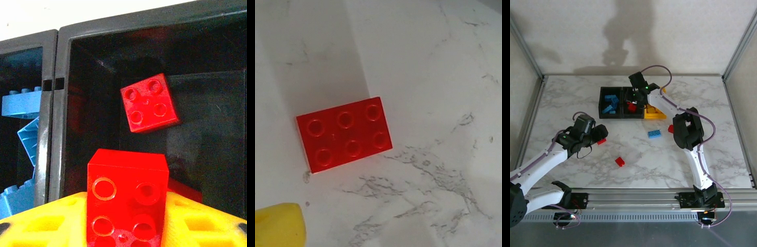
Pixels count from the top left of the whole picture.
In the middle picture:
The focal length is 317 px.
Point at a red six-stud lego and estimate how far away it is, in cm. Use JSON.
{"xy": [344, 132], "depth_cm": 17.2}
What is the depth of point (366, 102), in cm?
17.8
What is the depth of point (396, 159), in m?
0.21
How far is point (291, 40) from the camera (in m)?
0.18
